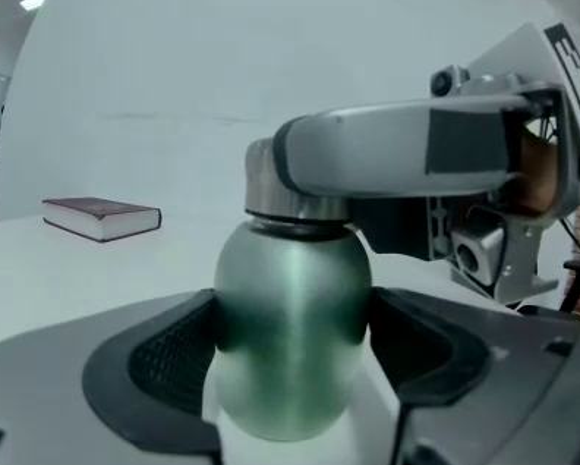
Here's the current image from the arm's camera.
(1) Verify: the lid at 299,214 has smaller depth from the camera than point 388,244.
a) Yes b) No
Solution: a
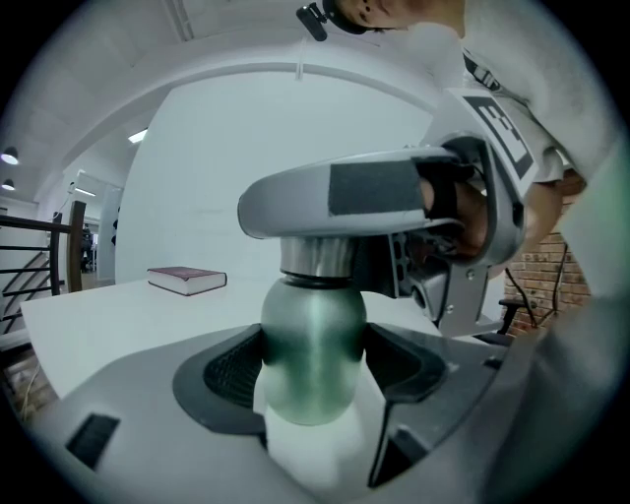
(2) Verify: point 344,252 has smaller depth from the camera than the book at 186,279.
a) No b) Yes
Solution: b
